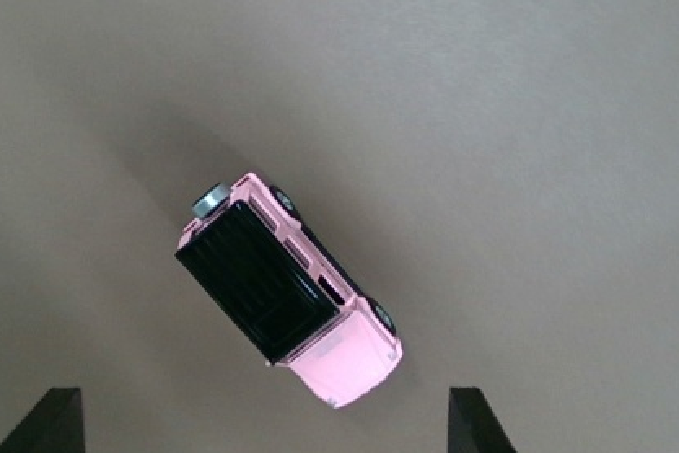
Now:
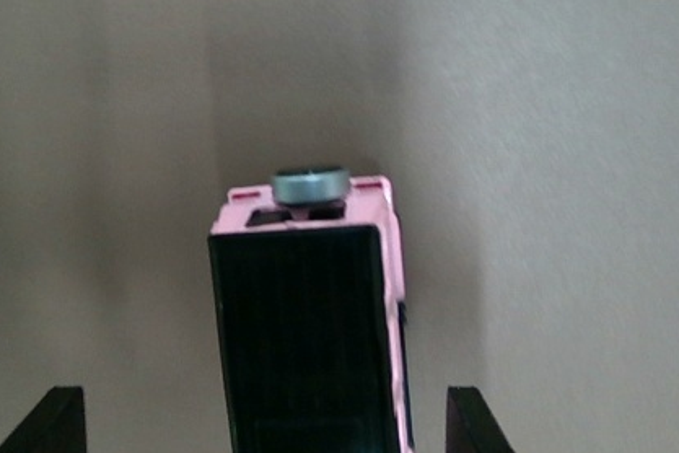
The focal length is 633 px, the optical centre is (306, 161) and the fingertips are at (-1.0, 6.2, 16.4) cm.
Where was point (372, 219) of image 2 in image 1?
[245, 196]
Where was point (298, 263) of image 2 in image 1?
[218, 238]
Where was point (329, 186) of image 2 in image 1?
[218, 195]
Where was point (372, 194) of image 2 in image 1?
[244, 184]
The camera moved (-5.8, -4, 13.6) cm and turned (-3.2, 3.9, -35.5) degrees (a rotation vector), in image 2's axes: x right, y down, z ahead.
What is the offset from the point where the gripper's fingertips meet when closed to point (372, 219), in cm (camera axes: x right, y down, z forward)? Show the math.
Match in image 1: (245, 196)
Lens distortion: small
Without the rotation = (245, 196) rotated by (3.2, -3.9, 35.5) degrees = (205, 108)
Shift in x = 205 - 372 = -167 px
Pixels from centre = 205 - 306 = -101 px
Depth = (focal length * move right - pixels from centre * move ahead) / shift = (633 * (-5.8) - (-101) * 13.6) / (-167) = (-3671.4 - (-1373.6)) / (-167) = -2297.8 / (-167) = 13.8 cm
Right of the camera = (x - centre x) * depth / focal length = (372 - 306) * 13.8 / 633 = 1.4 cm
Down from the camera = (y - centre y) * depth / focal length = (219 - 161) * 13.8 / 633 = 1.3 cm
From the fingertips = (right, down, depth) - fingertips = (1.4, 1.3, 13.8) - (-1.0, 6.2, 16.4) = (2.4, -4.9, -2.6) cm
Between the fingers? no
